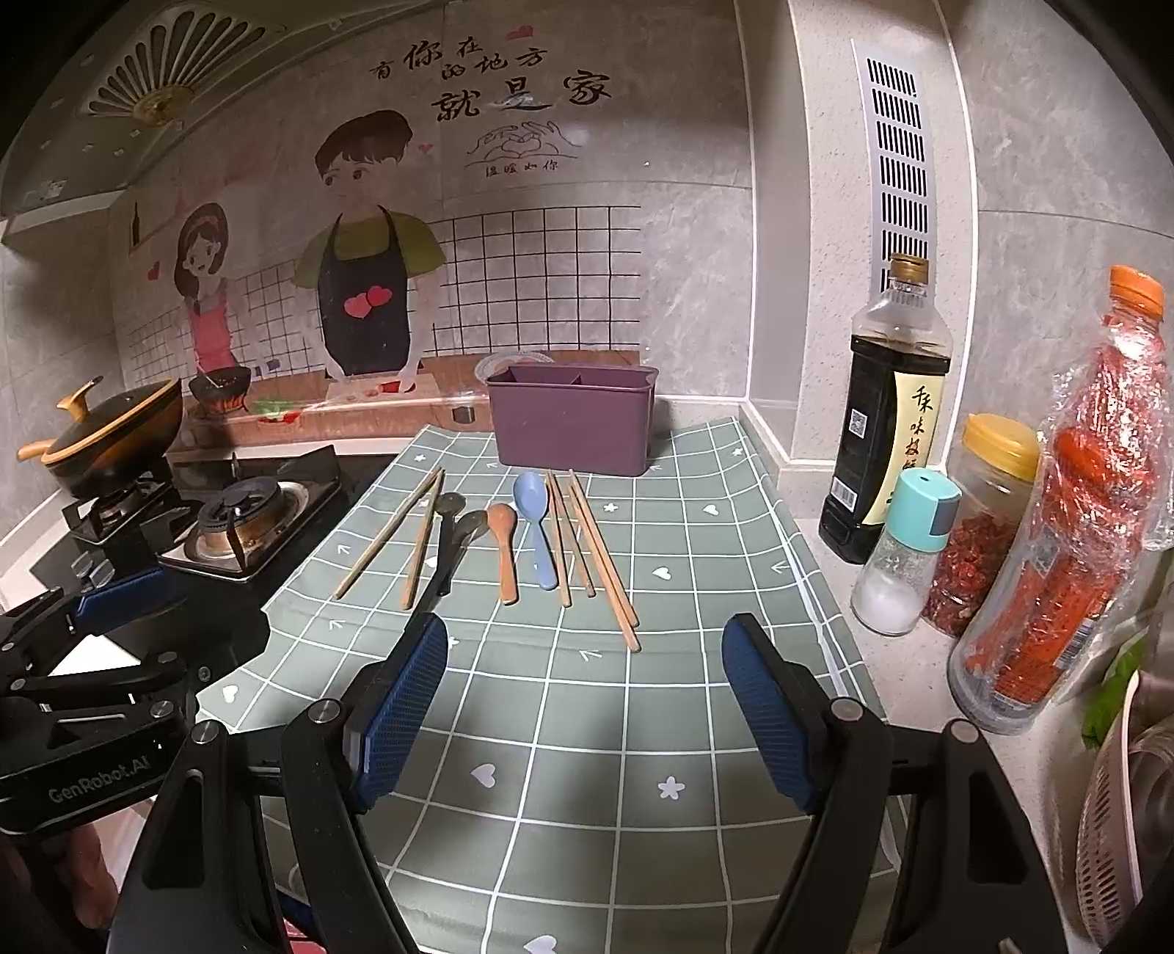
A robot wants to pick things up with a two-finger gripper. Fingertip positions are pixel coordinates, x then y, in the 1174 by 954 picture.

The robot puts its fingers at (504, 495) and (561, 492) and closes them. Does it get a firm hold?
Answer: Yes

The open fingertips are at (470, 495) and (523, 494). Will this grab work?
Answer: No

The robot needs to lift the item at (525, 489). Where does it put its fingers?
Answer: [[503, 500], [559, 497]]

